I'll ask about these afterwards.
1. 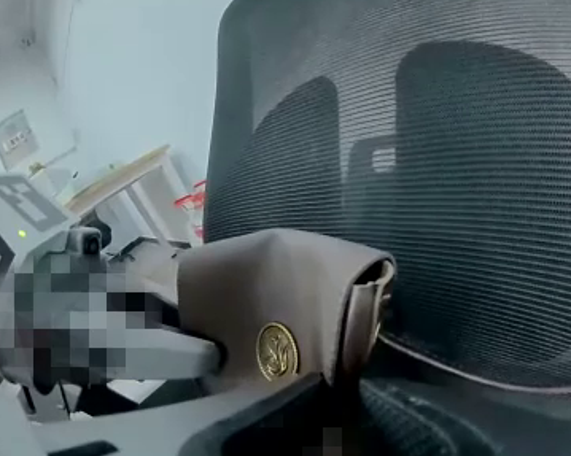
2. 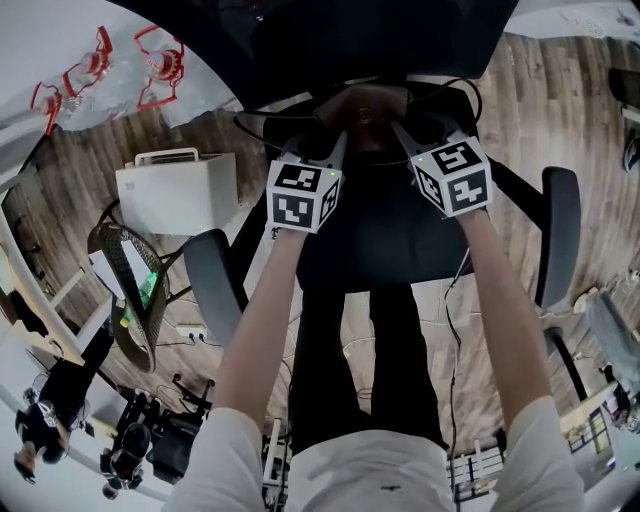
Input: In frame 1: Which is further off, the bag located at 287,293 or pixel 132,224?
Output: pixel 132,224
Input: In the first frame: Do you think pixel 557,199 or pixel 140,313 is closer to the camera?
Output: pixel 557,199
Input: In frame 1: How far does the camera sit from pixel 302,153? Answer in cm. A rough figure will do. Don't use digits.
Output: twenty-one centimetres
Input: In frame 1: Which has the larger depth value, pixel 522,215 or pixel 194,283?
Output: pixel 194,283
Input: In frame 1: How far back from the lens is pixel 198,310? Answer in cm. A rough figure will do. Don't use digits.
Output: sixteen centimetres
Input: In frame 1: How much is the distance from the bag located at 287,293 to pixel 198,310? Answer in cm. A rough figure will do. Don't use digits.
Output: eight centimetres
